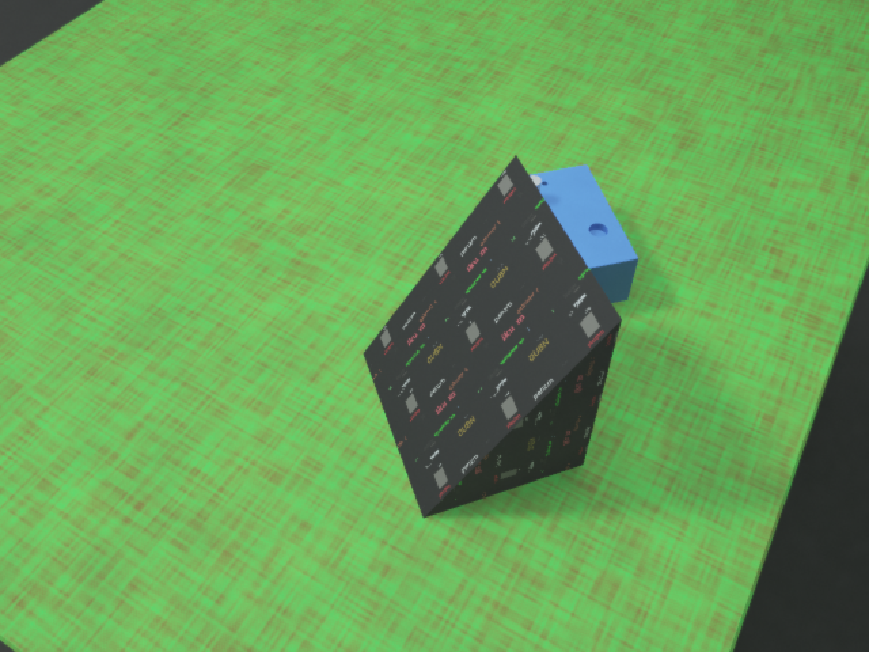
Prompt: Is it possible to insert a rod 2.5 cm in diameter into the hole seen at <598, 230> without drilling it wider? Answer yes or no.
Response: No.

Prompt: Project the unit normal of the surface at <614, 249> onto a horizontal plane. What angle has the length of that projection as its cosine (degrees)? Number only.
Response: 90

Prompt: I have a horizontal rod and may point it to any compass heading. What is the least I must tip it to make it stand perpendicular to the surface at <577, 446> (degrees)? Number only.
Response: 0

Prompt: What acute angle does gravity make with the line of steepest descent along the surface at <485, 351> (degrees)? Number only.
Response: 36

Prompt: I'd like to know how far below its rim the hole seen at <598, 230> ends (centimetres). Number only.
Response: 0.6

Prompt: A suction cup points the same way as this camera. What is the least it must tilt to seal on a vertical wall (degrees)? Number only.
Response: 52

